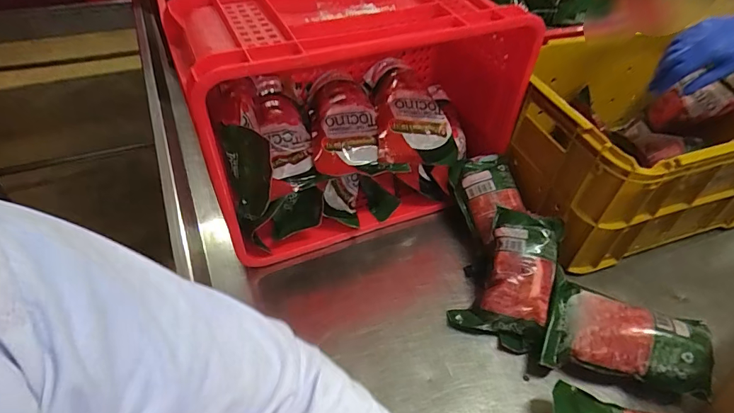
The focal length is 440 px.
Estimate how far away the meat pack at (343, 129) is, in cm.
74.1
